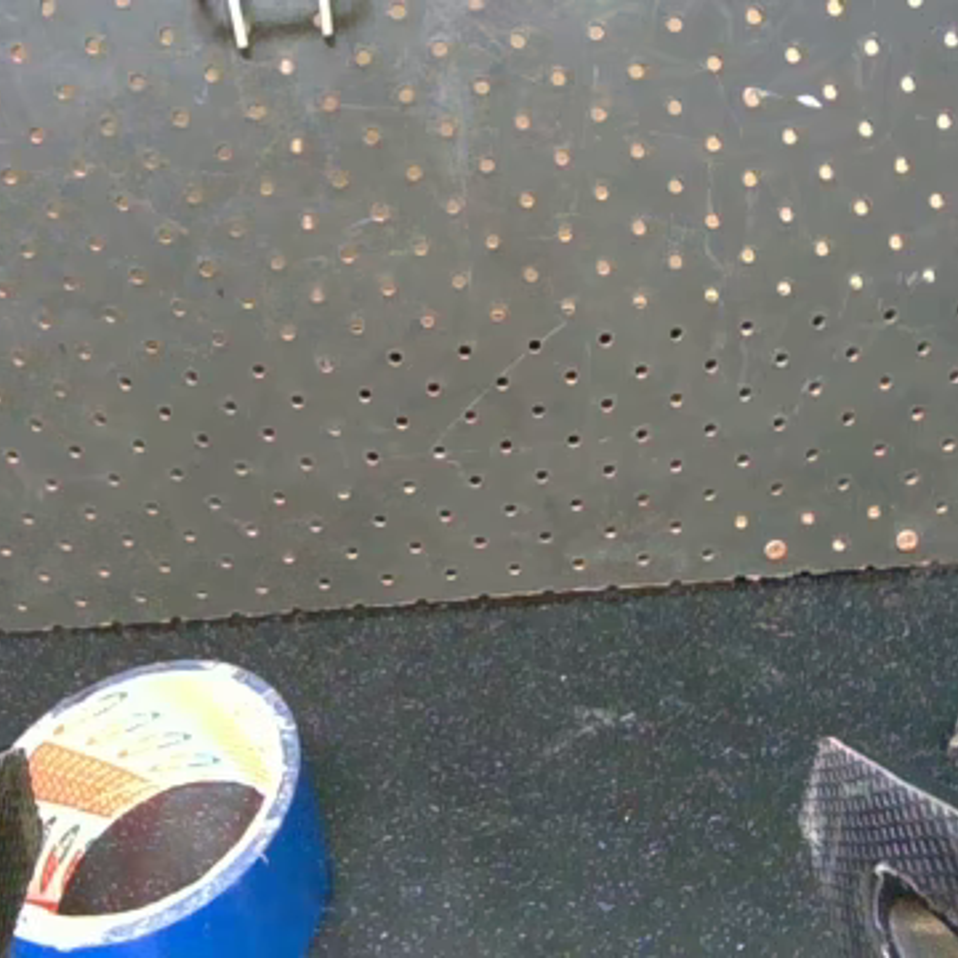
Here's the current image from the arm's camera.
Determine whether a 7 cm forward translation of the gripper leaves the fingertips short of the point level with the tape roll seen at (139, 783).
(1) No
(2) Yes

(2) Yes

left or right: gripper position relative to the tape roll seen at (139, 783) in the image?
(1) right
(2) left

(1) right

